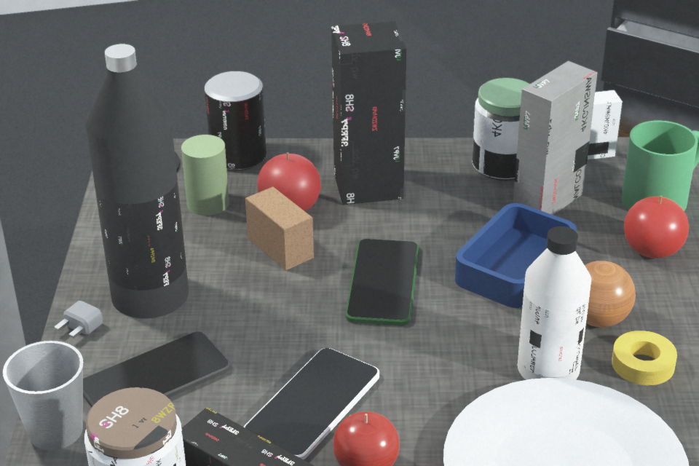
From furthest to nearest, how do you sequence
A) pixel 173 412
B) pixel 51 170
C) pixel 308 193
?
pixel 51 170, pixel 308 193, pixel 173 412

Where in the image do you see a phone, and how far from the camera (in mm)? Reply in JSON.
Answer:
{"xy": [162, 369], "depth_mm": 1381}

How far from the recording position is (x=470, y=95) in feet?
12.220

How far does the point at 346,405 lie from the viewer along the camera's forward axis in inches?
52.53

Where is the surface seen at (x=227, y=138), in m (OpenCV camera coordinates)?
(-0.155, -0.120, 1.671)

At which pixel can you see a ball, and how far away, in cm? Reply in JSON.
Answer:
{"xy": [609, 294], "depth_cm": 139.6}

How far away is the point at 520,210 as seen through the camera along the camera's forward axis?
1.573 meters

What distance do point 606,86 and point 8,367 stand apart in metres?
2.233

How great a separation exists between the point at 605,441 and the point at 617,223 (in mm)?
382

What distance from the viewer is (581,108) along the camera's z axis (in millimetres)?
1557

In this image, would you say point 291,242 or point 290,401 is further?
point 291,242

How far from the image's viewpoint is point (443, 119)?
361.9 centimetres

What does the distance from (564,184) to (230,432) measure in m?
0.569

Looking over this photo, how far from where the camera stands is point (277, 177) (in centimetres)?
157.7

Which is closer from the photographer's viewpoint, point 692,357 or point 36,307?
point 692,357

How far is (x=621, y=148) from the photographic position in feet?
5.703

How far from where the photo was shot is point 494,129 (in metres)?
1.633

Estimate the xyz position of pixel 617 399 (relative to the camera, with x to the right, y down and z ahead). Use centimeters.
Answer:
(27.1, 16.8, 132.8)

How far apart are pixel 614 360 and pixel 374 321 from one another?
0.859 feet
